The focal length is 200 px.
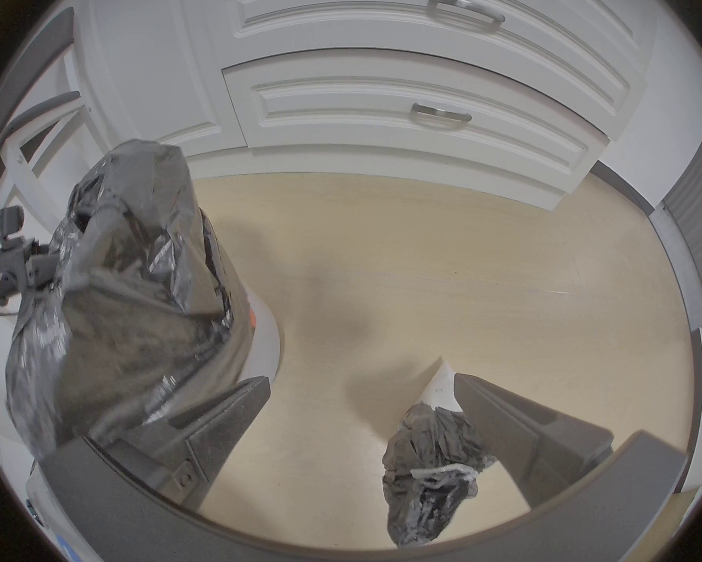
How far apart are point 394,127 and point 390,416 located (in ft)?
1.537

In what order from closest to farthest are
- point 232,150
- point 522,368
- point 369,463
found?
1. point 369,463
2. point 522,368
3. point 232,150

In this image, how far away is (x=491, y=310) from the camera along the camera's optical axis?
0.285 meters

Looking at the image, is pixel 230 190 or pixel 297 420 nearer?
pixel 297 420

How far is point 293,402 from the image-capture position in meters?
0.238

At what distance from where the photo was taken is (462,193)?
0.408 meters

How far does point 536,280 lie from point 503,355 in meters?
0.180

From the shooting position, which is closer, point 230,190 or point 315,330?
point 315,330

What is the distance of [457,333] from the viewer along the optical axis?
0.272m

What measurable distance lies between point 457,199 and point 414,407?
0.416 meters

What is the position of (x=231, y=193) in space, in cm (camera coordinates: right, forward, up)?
(-29.1, 42.7, 21.2)

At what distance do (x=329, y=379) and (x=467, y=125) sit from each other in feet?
1.570

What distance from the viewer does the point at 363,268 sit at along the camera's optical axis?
1.067ft

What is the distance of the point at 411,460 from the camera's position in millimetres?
101

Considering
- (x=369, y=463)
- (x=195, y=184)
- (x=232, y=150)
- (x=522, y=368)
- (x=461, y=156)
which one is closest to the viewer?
(x=369, y=463)

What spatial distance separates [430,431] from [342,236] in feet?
1.015

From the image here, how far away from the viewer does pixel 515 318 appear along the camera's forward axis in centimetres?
27.6

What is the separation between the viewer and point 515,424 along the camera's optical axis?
0.149ft

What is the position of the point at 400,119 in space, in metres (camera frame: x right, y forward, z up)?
(0.089, 0.298, 0.292)

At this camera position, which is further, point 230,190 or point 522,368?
point 230,190

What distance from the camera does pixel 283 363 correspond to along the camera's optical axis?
0.262m

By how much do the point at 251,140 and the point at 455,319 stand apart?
0.527m

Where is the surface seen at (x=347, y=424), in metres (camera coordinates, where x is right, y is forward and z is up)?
(-0.005, 0.225, -0.181)
